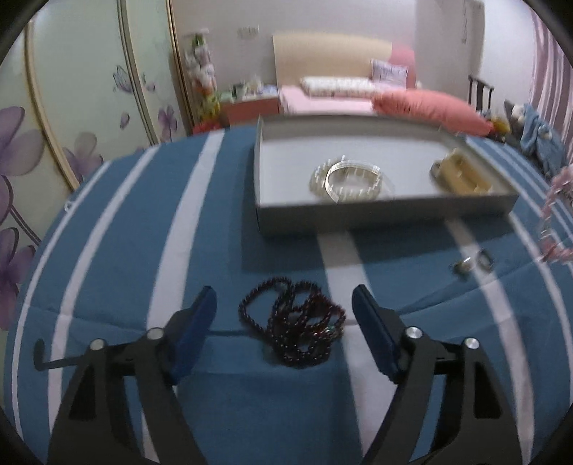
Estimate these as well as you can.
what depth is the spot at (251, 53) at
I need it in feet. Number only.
4.9
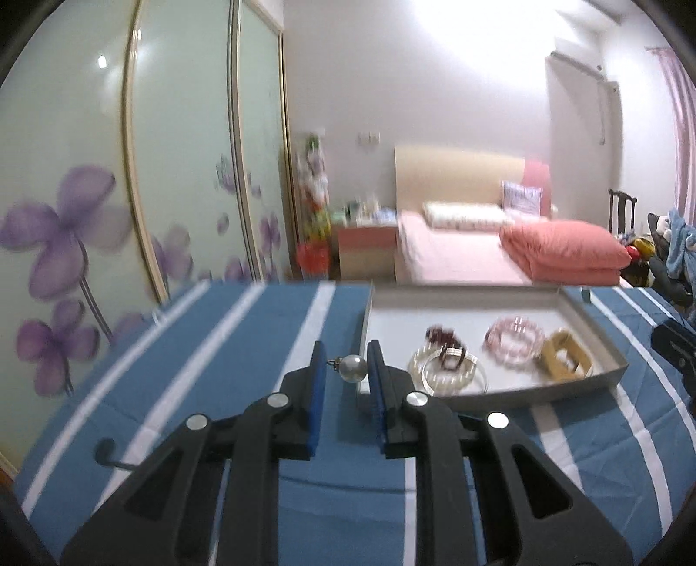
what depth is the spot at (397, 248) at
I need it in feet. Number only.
6.1
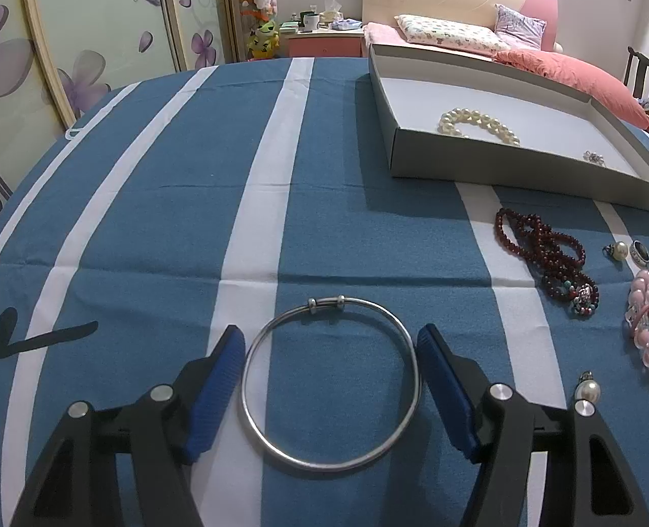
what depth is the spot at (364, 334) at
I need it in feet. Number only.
0.4
